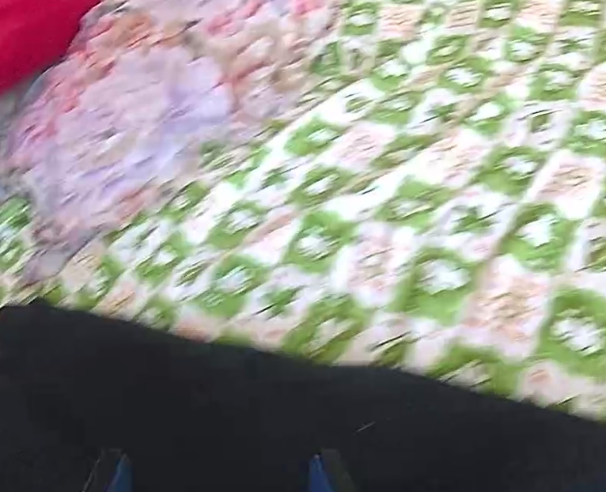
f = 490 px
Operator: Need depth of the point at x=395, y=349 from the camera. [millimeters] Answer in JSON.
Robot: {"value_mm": 223}
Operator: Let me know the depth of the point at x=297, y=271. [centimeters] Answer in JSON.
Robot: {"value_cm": 28.8}
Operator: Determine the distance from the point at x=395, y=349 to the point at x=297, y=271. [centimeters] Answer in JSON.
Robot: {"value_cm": 8.7}
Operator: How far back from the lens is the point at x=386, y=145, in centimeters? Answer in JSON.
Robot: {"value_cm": 34.7}
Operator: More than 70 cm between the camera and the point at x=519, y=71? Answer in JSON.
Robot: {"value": false}
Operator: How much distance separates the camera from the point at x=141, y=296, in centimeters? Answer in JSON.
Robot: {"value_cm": 32.6}
